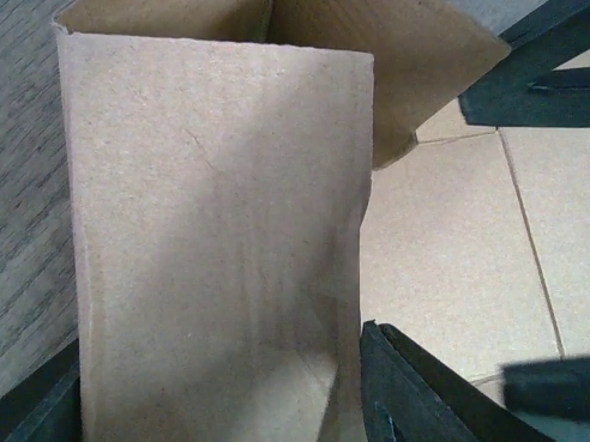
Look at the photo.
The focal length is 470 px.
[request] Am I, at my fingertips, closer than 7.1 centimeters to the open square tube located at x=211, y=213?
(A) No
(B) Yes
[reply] B
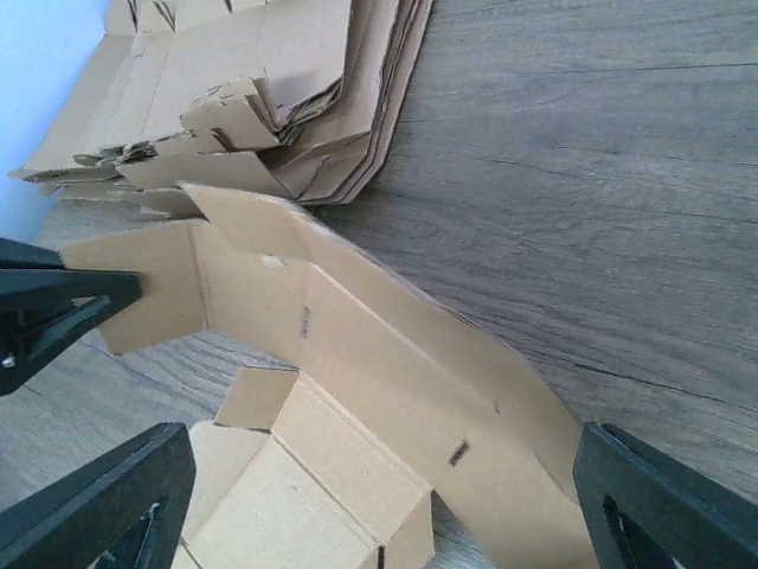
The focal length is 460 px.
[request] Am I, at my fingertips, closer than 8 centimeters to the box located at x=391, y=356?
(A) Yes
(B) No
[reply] B
